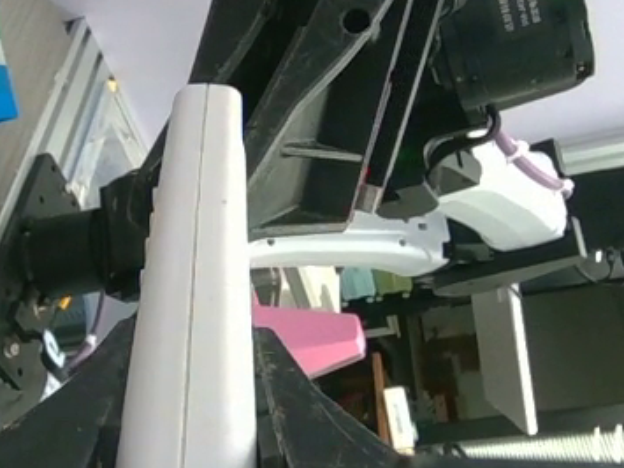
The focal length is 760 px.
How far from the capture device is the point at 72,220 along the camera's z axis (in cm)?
53.8

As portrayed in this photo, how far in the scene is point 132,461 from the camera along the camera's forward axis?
0.265ft

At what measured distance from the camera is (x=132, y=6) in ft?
2.456

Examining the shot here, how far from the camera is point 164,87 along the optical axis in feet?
2.688

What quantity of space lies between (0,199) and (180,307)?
0.487m

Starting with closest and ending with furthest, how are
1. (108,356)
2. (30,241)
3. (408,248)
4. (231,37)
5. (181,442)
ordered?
1. (181,442)
2. (108,356)
3. (231,37)
4. (30,241)
5. (408,248)

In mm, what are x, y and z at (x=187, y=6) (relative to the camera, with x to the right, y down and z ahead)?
(-126, -228, 750)

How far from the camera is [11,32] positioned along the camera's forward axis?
60.2cm

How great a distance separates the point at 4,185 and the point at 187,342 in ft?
1.659

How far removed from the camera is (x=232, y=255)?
0.381 feet

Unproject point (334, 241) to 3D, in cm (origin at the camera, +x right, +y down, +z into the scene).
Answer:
(1.4, 0.6, 56.4)

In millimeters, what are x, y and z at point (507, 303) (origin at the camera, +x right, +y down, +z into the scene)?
(256, 93, 1065)

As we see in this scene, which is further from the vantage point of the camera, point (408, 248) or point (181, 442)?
point (408, 248)

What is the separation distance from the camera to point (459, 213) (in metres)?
0.516

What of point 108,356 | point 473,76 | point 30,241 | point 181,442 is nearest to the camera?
point 181,442

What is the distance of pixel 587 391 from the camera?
186.19 inches

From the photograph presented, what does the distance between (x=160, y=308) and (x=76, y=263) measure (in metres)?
0.451

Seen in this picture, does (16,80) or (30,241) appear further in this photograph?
(16,80)

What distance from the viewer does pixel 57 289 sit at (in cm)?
53.7

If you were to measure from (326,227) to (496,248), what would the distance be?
37.4 cm

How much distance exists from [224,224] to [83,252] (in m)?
0.434

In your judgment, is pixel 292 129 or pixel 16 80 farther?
pixel 16 80
